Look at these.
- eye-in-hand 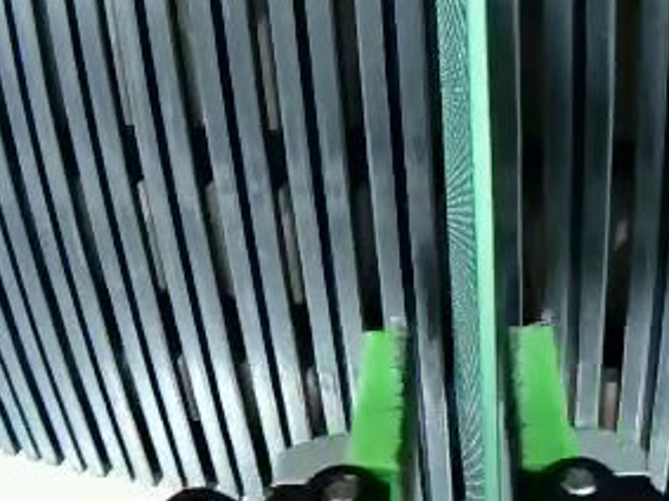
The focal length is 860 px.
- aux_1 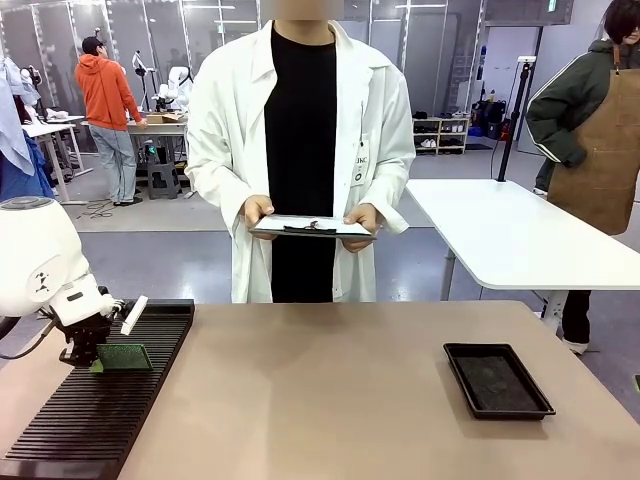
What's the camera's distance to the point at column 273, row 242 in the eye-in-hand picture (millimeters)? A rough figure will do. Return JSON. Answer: {"value_mm": 171}
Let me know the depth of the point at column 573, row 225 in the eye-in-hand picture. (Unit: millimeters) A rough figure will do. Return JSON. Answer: {"value_mm": 154}
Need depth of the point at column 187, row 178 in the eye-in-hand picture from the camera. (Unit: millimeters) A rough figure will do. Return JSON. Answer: {"value_mm": 170}
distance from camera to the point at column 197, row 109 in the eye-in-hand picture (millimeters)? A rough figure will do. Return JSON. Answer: {"value_mm": 166}
